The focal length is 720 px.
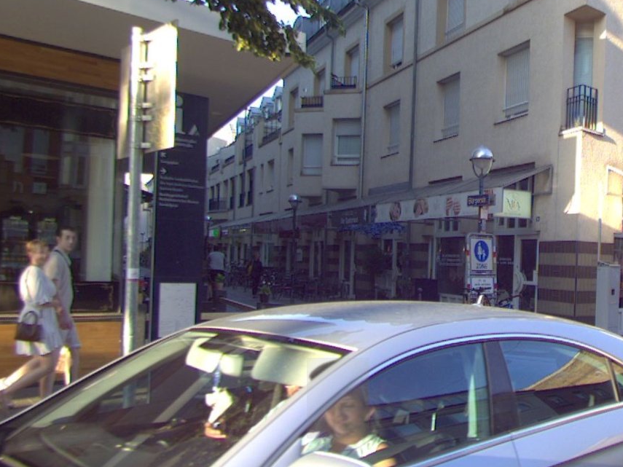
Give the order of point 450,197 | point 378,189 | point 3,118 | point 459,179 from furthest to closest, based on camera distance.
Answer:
1. point 378,189
2. point 459,179
3. point 450,197
4. point 3,118

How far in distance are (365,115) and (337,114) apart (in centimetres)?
182

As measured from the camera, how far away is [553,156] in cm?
1495

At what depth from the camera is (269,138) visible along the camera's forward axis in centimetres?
3953

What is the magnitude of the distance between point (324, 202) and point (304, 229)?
2.61 m

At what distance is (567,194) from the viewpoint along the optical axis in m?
14.5

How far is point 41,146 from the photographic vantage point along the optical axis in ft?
31.3

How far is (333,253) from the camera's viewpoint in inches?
1131

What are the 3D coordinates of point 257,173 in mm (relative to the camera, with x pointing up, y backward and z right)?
(3206, -42037, -2821)

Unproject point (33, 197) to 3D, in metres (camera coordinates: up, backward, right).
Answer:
(0.74, -17.85, -6.06)

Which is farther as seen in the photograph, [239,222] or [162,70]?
[239,222]

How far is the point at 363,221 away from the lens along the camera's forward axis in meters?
22.1

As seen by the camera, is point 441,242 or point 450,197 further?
point 441,242

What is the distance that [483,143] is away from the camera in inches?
704

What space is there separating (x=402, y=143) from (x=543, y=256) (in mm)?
8591

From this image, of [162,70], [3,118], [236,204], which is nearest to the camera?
[162,70]

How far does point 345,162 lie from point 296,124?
4.95 m

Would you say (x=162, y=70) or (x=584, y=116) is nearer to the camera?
(x=162, y=70)

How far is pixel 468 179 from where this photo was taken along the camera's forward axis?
61.3 ft

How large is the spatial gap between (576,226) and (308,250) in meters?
19.3

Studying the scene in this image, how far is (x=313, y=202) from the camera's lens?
32.0 m

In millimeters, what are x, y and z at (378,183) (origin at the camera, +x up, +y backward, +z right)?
(1612, -24534, 2297)

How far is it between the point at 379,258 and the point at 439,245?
3010 millimetres
